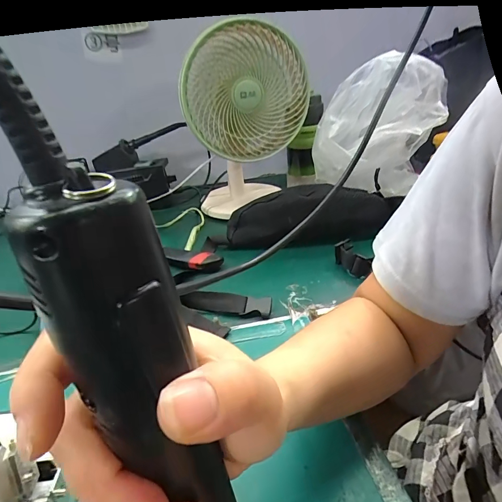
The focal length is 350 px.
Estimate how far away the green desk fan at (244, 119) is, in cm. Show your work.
Edges: (227, 18), (264, 196)
True size ≈ 35.8 cm
Apparent size = √((264 - 227)² + (196 - 18)²) = 182 px
Depth = focal length × true size / apparent size = 350 × 35.8 / 182 = 68.8 cm
